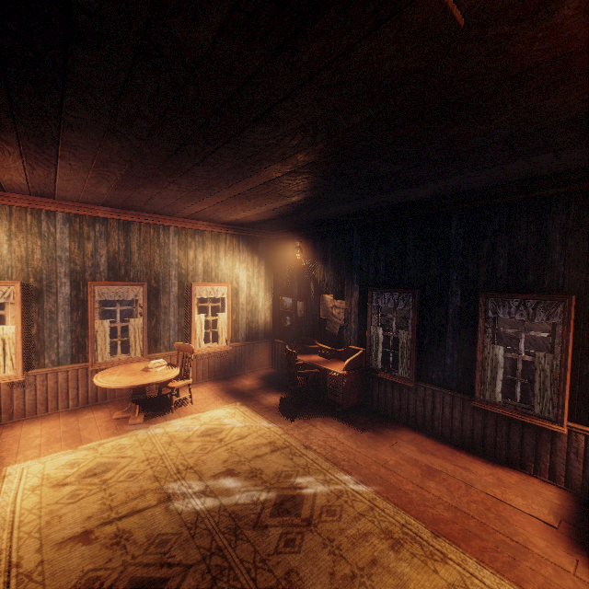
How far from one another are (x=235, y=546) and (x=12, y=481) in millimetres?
3028

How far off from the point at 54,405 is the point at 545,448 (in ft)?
26.1

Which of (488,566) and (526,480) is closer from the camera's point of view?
(488,566)

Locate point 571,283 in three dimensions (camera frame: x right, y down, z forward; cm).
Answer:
(346, -13, 369)

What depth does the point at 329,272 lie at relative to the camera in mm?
6875

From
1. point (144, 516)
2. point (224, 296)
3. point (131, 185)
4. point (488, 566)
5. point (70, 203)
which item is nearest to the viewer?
point (488, 566)

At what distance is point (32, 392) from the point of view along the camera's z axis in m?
5.29

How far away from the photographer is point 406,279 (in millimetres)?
5391

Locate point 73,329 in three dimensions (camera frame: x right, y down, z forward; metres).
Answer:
(-4.25, 0.66, 5.65)

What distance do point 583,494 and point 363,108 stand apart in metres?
5.09

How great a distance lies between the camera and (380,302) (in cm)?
574

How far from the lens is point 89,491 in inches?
137

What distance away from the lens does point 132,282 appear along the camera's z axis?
6188 mm

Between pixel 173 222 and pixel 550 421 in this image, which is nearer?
pixel 550 421

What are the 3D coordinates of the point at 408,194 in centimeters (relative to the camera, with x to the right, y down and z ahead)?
(177, -155, 458)

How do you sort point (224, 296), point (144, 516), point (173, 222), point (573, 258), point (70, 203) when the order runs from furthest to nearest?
point (224, 296)
point (173, 222)
point (70, 203)
point (573, 258)
point (144, 516)

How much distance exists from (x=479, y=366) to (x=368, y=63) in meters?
4.28

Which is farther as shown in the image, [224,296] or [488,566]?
[224,296]

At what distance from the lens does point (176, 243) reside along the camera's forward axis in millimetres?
6793

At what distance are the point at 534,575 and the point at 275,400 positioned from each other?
448 cm

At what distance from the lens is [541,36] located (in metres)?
1.62

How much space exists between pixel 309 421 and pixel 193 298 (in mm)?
3843

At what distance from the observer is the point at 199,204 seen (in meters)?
5.48
